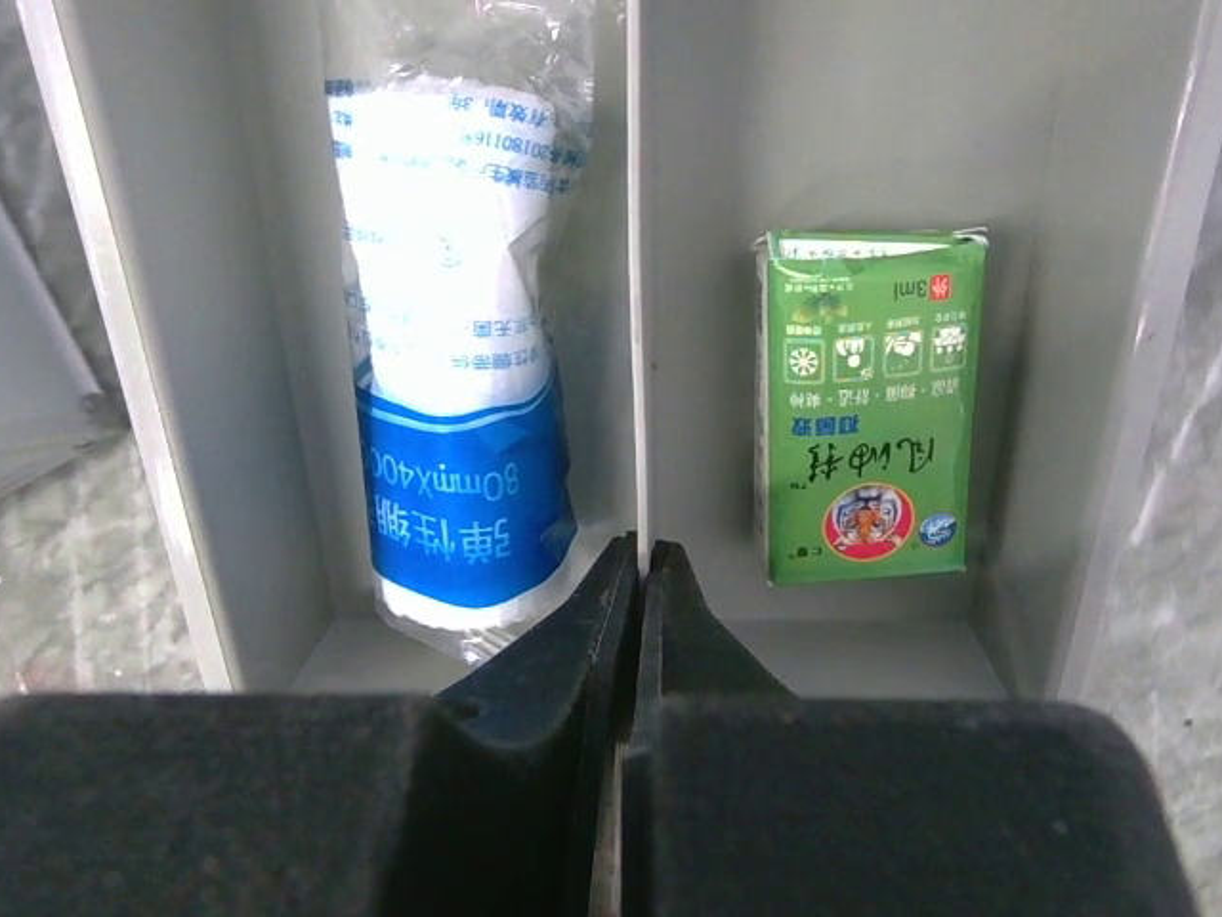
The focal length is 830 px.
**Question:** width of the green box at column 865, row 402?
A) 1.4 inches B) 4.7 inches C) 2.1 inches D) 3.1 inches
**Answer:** A) 1.4 inches

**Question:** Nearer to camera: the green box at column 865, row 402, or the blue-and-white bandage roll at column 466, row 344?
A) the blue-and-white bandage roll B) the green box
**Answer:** A) the blue-and-white bandage roll

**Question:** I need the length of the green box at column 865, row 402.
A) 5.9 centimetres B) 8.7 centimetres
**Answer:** A) 5.9 centimetres

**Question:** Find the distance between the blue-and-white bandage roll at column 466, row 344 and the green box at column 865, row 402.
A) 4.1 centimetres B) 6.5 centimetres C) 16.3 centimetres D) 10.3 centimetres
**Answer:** B) 6.5 centimetres

